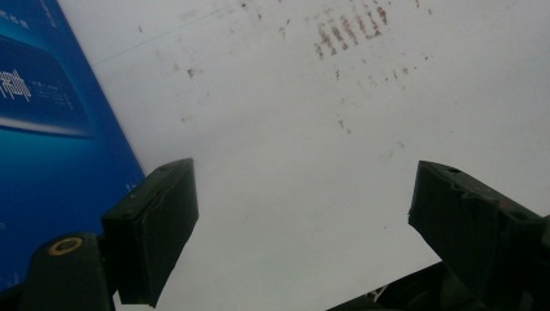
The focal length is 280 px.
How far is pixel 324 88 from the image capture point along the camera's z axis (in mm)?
258

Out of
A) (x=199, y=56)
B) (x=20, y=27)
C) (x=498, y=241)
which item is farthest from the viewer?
(x=199, y=56)

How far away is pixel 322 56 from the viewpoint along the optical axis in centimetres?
25.5

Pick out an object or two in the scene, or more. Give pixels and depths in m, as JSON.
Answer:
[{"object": "box", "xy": [46, 130], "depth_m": 0.163}]

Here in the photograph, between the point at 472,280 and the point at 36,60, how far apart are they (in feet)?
0.826

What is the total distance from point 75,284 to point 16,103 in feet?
0.498

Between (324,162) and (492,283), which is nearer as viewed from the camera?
(492,283)

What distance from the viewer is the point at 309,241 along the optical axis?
0.879ft

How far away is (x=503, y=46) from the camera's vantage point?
260 mm

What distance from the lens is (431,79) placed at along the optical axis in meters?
0.260

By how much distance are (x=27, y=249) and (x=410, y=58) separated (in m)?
0.300

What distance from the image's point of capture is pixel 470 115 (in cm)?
26.3

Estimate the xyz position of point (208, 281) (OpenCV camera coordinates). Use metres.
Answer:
(-0.064, 0.120, 0.268)

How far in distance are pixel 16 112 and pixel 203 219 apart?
0.158 metres

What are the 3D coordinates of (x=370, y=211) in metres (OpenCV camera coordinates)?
(0.090, 0.053, 0.267)

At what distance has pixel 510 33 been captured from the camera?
10.19 inches

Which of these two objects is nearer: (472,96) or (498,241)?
(498,241)

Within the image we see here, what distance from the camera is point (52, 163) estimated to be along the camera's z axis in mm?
158
